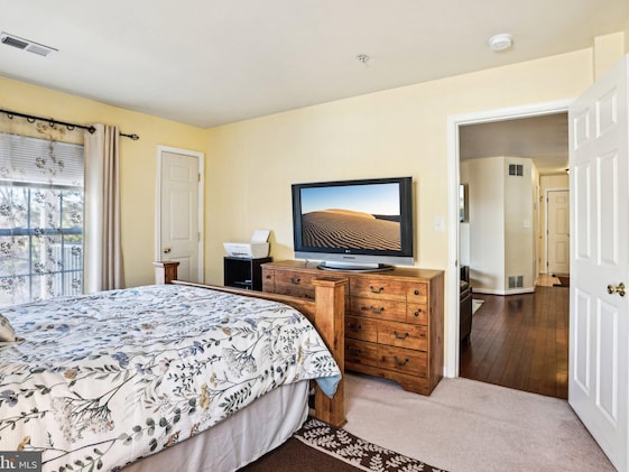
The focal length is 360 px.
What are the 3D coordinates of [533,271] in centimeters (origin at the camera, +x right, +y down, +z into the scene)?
(409, 67, 669)

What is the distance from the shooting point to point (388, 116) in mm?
3281

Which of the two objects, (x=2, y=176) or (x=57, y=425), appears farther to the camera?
(x=2, y=176)

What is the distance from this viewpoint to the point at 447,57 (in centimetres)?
262

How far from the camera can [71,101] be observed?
3.45 m

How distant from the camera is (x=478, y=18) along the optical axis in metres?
2.13

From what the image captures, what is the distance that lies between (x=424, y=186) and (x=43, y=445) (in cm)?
286

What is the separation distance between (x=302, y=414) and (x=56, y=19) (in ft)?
9.04

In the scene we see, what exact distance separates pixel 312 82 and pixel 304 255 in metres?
1.59

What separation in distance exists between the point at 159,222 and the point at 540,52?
3.91 m

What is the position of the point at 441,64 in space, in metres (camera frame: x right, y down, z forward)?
(0.96, -1.30, 2.73)

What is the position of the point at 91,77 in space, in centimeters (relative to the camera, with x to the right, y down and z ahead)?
(-183, -130, 305)

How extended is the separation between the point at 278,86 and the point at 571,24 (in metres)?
2.15

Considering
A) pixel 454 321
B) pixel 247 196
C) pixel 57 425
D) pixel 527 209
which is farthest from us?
pixel 527 209

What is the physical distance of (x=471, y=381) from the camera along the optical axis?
286 centimetres

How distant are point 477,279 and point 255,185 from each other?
4574 millimetres

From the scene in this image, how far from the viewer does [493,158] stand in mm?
6421

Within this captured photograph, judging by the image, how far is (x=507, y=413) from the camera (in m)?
2.37

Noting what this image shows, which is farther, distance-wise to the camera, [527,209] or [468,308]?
[527,209]

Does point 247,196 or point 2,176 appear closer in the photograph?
point 2,176

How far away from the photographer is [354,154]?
3.49 metres

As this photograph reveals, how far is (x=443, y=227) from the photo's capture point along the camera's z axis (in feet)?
9.88

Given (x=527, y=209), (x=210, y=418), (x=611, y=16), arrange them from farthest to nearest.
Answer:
(x=527, y=209) → (x=611, y=16) → (x=210, y=418)
